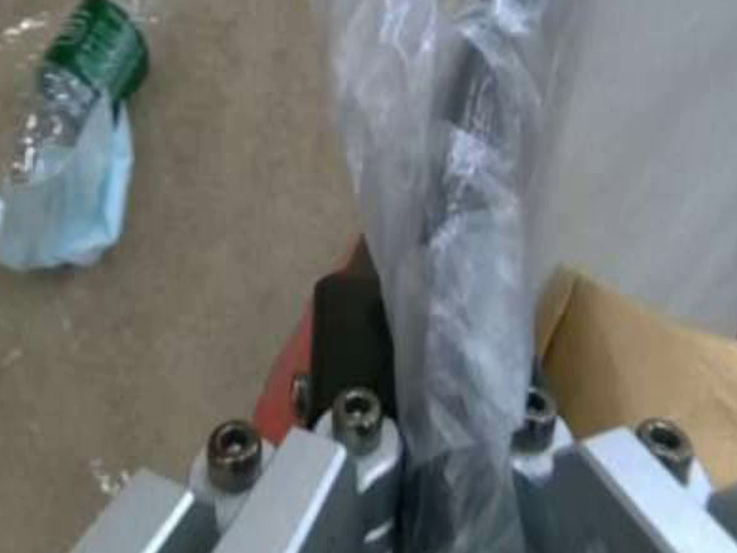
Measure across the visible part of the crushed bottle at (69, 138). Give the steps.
Actual span ≈ 7.6 cm
Edges: (24, 116), (131, 169)
Apparent span = sqrt((131 - 24)^2 + (169 - 116)^2) = 119 px
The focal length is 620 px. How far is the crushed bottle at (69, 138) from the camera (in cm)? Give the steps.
Depth = focal length * actual span / apparent span = 620 * 7.6 / 119 = 39.6 cm
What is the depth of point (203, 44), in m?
0.526
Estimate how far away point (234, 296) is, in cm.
45.6
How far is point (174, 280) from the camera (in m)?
0.447
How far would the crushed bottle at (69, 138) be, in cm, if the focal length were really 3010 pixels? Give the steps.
Depth = focal length * actual span / apparent span = 3010 * 7.6 / 119 = 192.2 cm
